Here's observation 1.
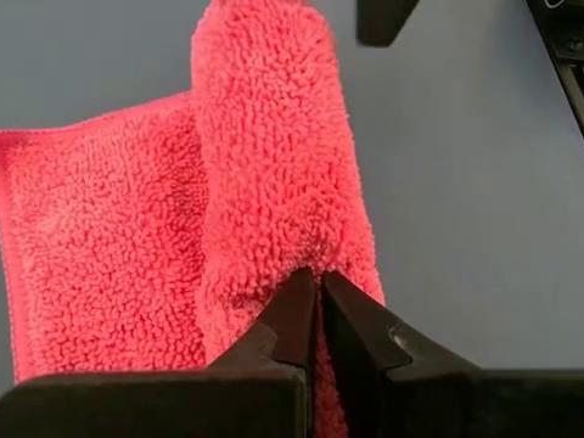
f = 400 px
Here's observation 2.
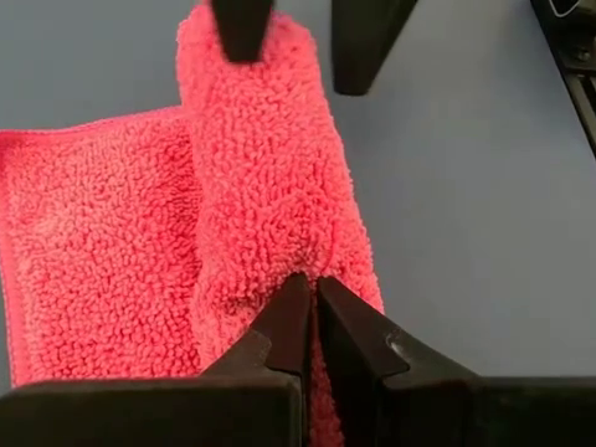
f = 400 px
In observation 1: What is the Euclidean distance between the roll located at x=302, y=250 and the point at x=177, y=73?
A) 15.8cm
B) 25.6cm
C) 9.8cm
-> C) 9.8cm
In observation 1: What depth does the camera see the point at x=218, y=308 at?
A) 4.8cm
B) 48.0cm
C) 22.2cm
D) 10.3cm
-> D) 10.3cm
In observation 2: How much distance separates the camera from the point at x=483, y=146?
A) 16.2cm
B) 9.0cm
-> A) 16.2cm
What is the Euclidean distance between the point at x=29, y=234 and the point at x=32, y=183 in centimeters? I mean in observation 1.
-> 1.9cm
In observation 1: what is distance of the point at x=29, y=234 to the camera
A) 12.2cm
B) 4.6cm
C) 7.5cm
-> A) 12.2cm
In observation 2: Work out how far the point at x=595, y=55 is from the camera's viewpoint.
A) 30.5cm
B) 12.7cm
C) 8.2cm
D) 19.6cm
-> D) 19.6cm
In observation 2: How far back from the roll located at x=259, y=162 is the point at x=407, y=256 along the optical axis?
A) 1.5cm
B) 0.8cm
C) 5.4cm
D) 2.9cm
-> D) 2.9cm
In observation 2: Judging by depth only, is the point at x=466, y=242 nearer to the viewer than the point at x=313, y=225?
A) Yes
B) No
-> B) No
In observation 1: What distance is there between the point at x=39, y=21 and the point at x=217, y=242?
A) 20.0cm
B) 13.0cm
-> B) 13.0cm
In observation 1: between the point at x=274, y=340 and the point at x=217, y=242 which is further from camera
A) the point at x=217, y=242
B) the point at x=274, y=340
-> A) the point at x=217, y=242
